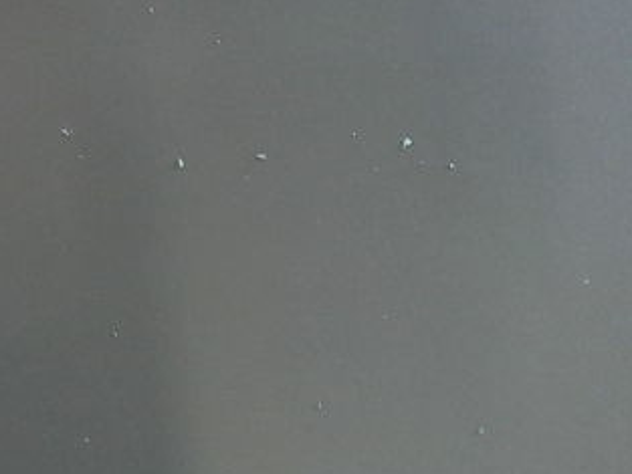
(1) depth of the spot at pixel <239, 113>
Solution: 33.5cm.
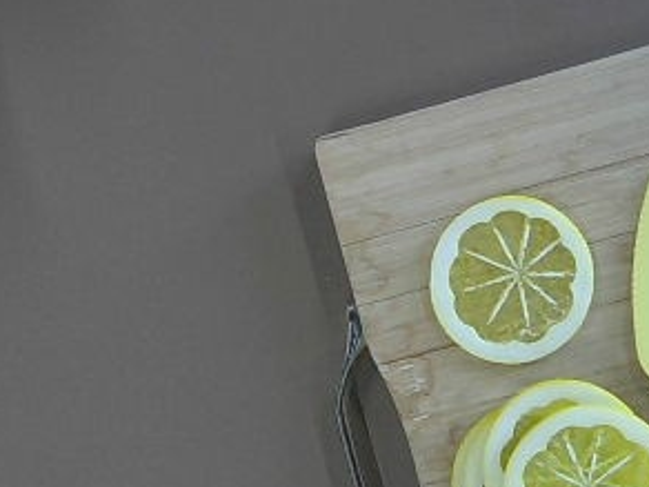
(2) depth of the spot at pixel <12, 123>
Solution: 39.6cm.
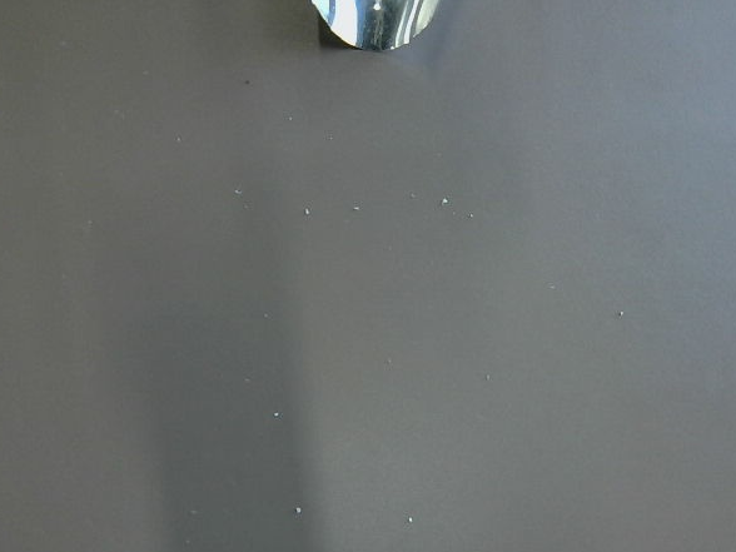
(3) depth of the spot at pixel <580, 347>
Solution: 34.0cm.
